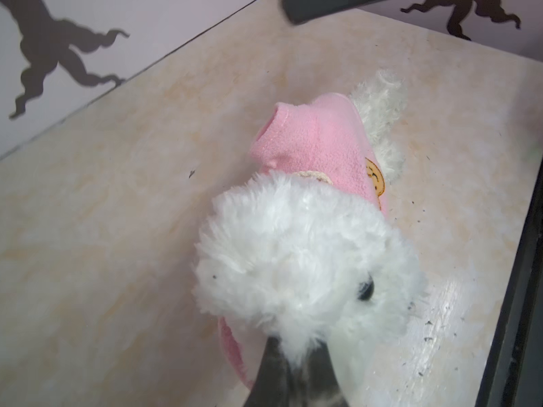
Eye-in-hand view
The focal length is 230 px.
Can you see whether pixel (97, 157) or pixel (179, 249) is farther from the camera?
Pixel (97, 157)
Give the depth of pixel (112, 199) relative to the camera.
14.1 in
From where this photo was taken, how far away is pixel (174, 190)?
13.8 in
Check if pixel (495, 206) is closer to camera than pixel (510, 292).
Nope
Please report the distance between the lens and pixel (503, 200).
10.8 in
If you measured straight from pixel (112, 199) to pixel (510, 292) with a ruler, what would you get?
20.5 in
